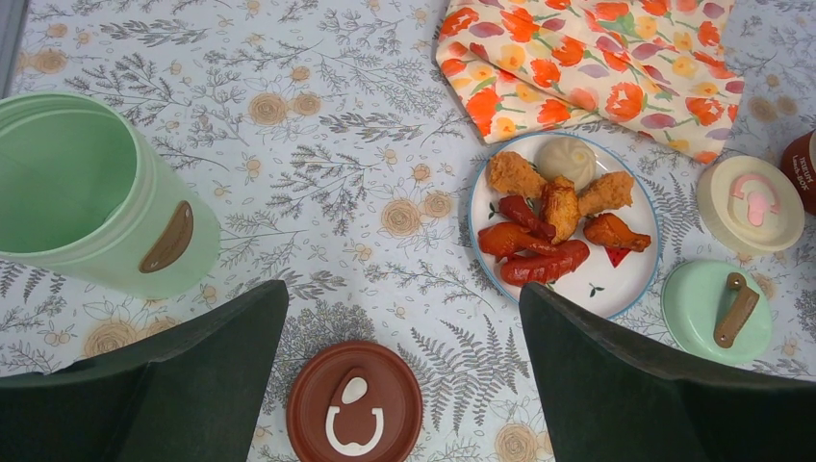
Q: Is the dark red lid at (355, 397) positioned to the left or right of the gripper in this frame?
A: left
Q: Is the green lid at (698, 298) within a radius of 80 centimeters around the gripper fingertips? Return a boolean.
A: true
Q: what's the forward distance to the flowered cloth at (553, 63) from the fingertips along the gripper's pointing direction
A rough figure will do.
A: around 14 inches
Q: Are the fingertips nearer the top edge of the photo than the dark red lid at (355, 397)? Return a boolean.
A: true
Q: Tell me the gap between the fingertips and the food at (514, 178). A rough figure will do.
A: around 11 inches
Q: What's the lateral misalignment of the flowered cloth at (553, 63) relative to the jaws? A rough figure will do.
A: 6 inches to the right
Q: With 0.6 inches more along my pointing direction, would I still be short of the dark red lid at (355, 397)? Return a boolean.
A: true
